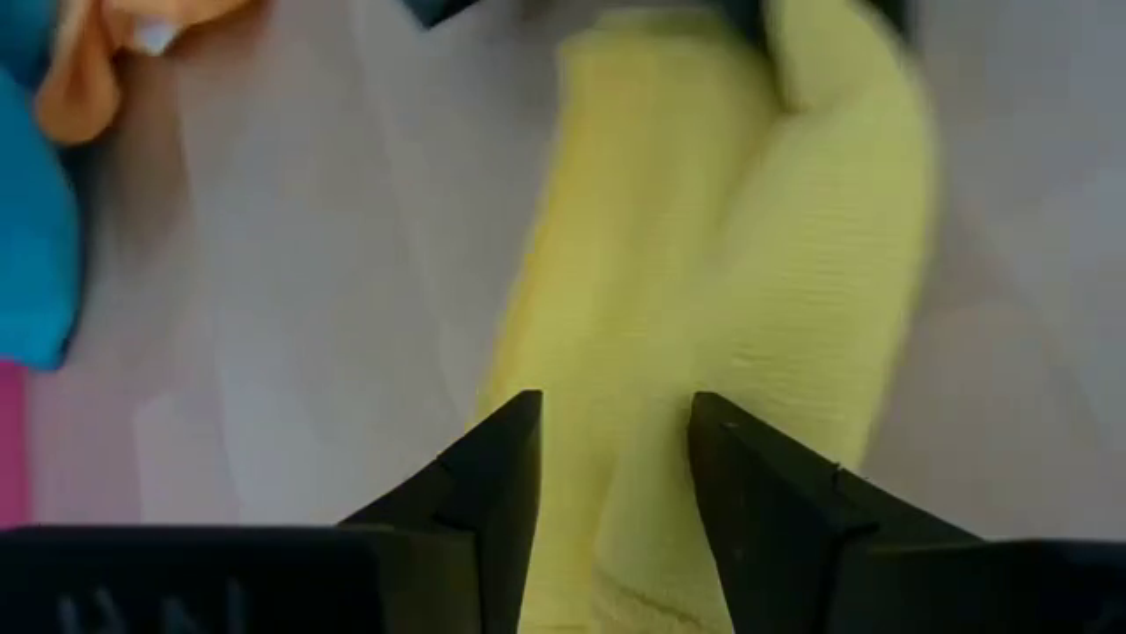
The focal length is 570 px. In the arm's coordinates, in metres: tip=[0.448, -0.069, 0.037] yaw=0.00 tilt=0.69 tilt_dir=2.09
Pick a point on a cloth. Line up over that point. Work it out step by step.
Cloth: pixel (725, 261)
Going straight down, the gripper lands at: (669, 431)
Gap right in the picture ≈ 0.020 m
Gap up in the picture ≈ 0.034 m
Picture right, in the arm's axes = (cos(yaw), sin(yaw)) = (cos(0.00), sin(0.00)) = (1.000, 0.000)
Picture up, in the arm's axes = (-sin(yaw), cos(yaw)) = (0.000, 1.000)
Move = gap right × picture right + gap up × picture up = 0.020 × (1.000, 0.000) + 0.034 × (0.000, 1.000) = (0.020, 0.034) m
Goal = tip + move = (0.448, -0.069) + (0.020, 0.034) = (0.468, -0.035) m
Distance to move = √(0.020² + 0.034²) = 0.039 m
Lined up to begin with (within 0.02 m)? 0.039 ≥ 0.02, so no
